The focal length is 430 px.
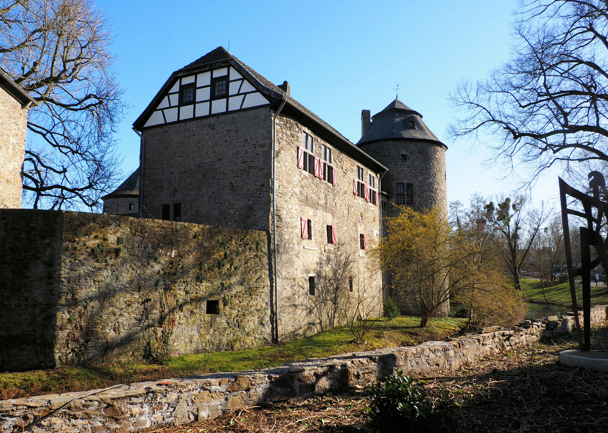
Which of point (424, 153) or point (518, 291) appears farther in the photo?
point (424, 153)

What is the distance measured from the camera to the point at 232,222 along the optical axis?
13.9 metres

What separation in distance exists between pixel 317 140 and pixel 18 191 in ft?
32.7

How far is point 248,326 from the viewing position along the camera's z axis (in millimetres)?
12232

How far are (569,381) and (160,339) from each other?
27.4ft

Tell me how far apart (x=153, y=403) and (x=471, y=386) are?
400cm

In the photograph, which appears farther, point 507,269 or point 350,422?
point 507,269

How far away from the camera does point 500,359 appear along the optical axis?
324 inches

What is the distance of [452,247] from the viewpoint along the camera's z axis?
57.1 feet

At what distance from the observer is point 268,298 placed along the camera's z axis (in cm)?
1290

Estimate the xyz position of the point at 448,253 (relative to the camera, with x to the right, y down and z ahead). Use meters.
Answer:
(5.53, 1.40, 16.45)

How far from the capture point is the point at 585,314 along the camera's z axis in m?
6.94

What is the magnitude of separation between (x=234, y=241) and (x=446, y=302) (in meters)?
14.1

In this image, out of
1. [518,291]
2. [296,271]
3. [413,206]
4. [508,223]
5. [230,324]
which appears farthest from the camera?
[508,223]

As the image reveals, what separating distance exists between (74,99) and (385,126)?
16.6 m

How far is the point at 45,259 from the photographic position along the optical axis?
9173mm

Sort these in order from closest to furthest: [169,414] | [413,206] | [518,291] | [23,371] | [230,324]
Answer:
1. [169,414]
2. [23,371]
3. [230,324]
4. [518,291]
5. [413,206]

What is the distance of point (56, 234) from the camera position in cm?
931

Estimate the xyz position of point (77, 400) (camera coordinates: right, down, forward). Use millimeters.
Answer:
(-2069, 1683, 3900)

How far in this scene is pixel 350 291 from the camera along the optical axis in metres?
18.1

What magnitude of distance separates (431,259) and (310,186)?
18.0 ft

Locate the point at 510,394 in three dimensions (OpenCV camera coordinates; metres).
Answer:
(2.52, 2.16, 5.31)
